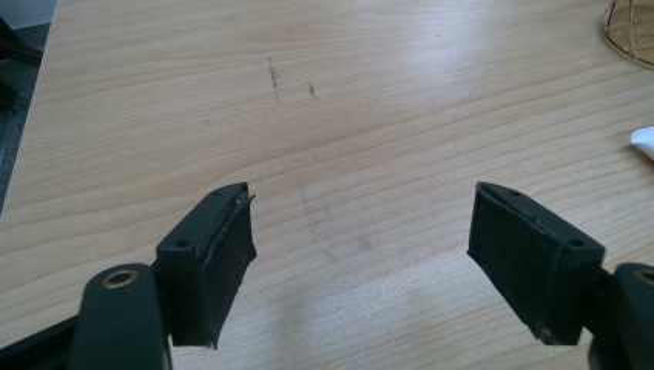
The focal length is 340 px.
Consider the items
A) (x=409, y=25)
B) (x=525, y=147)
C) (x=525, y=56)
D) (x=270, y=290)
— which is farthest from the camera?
(x=409, y=25)

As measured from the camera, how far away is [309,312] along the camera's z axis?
13.5cm

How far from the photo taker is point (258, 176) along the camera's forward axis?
17.2 cm

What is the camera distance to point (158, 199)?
0.550 feet

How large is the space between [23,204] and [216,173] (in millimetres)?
100

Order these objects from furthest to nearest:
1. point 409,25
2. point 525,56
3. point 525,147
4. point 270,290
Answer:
point 409,25, point 525,56, point 525,147, point 270,290

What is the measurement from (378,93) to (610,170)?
4.84 inches

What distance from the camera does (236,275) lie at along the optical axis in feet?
0.29

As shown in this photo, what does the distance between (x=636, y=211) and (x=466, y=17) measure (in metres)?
0.16

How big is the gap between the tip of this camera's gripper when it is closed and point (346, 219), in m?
0.04

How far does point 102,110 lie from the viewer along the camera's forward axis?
8.02 inches

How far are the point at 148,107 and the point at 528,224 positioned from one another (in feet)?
0.68

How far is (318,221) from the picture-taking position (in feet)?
0.51

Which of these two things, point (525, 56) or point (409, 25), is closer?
point (525, 56)

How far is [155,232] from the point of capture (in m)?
0.16

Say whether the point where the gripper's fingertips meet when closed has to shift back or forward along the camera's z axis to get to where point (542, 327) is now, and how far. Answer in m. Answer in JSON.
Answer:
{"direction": "back", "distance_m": 0.040}

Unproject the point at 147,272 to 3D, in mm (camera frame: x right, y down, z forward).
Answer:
(-36, 17, 66)

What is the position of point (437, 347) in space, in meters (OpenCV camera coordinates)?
(0.041, 0.061, 0.125)

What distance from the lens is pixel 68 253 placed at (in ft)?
0.51

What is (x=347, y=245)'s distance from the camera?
0.15m

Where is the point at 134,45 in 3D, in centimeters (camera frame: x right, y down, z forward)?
(-13.7, -10.0, 23.6)

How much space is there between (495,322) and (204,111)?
182mm

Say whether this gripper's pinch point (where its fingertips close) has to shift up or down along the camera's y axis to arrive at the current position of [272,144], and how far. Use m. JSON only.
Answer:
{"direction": "up", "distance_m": 0.030}

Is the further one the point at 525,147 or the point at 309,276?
the point at 525,147

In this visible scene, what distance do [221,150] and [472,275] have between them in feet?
0.45

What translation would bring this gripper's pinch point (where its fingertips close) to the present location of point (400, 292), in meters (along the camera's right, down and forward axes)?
(0.020, 0.036, 0.024)

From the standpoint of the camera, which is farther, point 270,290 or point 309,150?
point 309,150
